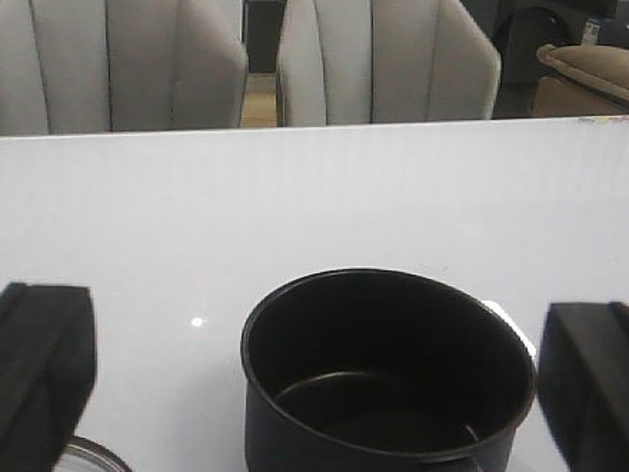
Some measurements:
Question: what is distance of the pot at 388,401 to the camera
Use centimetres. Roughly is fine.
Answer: 49 centimetres

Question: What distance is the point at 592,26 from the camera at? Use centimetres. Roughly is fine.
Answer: 200 centimetres

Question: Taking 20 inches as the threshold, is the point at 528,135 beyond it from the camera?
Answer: Yes

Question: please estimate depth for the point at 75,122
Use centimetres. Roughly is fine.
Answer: 133 centimetres

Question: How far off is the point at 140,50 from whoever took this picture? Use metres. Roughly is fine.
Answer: 1.32 metres

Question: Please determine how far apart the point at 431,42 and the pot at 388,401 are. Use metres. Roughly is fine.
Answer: 1.09 metres

